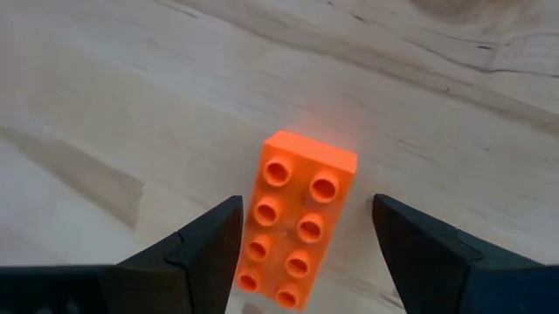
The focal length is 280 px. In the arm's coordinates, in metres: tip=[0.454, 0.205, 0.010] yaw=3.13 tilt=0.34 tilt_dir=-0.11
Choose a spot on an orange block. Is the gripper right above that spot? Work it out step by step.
Orange block: at (307, 169)
Spot straight below the gripper: (312, 205)
Offset right in the picture ≈ 0.001 m
Offset up in the picture ≈ 0.019 m
Picture right, in the arm's axes = (cos(yaw), sin(yaw)) = (cos(3.13), sin(3.13)) = (-1.000, 0.012)
Picture up, in the arm's axes = (-sin(yaw), cos(yaw)) = (-0.012, -1.000)
Move = offset right · picture right + offset up · picture up = 0.001 · (-1.000, 0.012) + 0.019 · (-0.012, -1.000) = (-0.001, -0.019) m
New position = tip + move = (0.454, 0.205) + (-0.001, -0.019) = (0.453, 0.186) m
Distance to move = √((-0.001)² + (-0.019)²) = 0.019 m
Lined up (within 0.02 m)? 0.019 < 0.02, so yes
